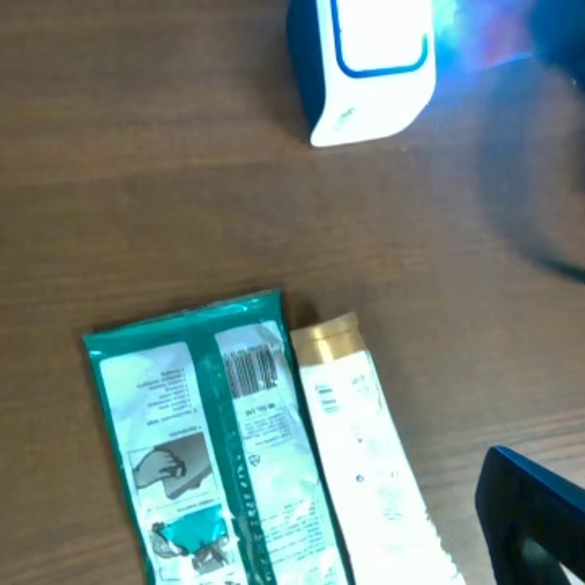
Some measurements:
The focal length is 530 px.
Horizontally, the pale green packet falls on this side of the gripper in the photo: left
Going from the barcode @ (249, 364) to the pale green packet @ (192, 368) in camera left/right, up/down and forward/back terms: 4.0 centimeters left, 0.1 centimeters down and 0.9 centimeters back.
